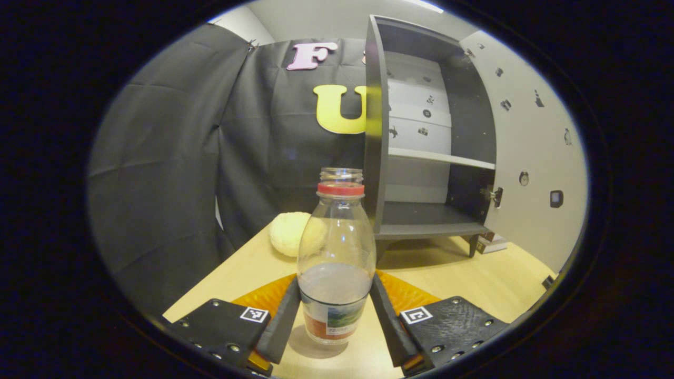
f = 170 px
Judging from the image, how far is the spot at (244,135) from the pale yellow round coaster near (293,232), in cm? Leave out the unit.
60.2
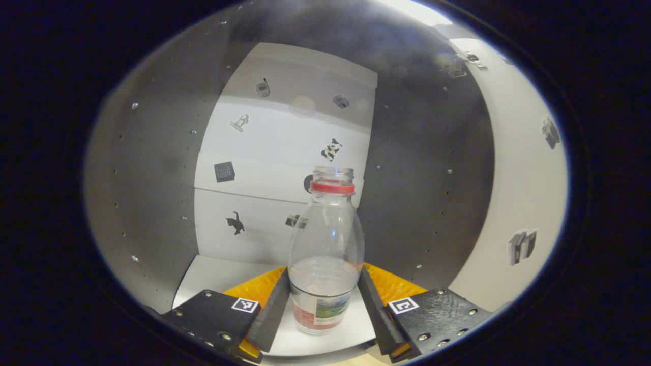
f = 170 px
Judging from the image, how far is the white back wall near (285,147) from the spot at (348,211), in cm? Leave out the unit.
24.7
